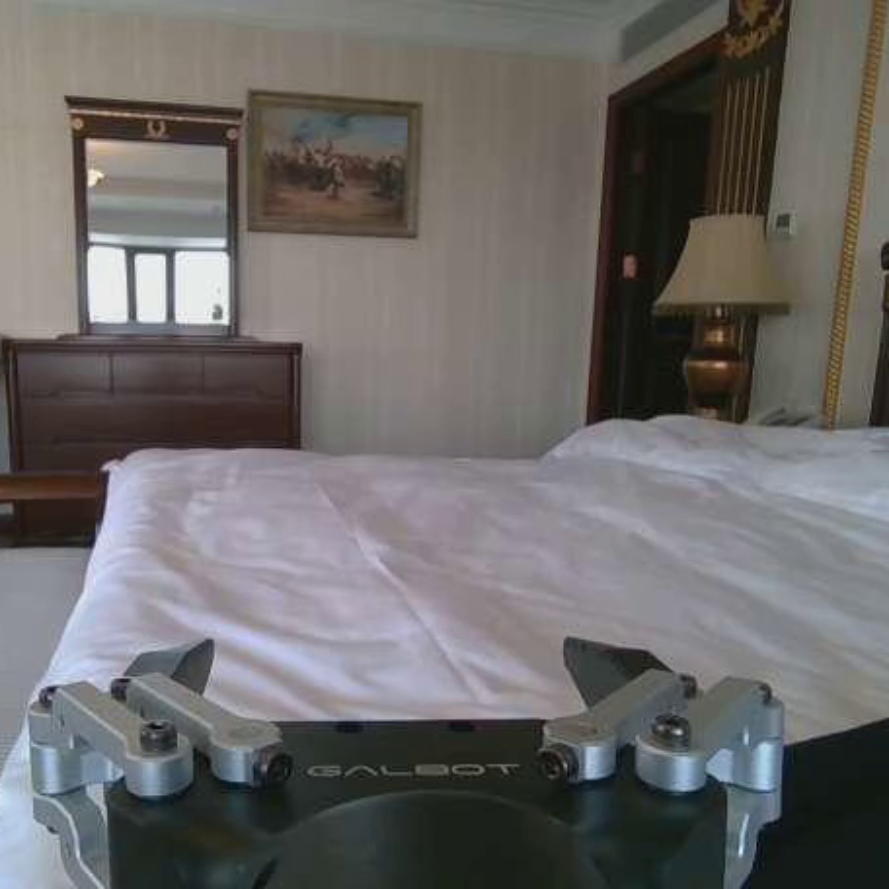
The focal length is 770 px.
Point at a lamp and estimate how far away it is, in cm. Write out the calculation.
Position in the image: (724, 281)
Edge pixels: (688, 389), (758, 217)
Size in the image = √((758 - 688)² + (389 - 217)²) = 186 px
True size ≈ 59.3 cm
Distance = focal length · true size / size in the image = 770 · 59.3 / 186 = 245.5 cm
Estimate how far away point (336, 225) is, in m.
3.564
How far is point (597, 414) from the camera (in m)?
3.889
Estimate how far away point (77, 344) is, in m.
2.968
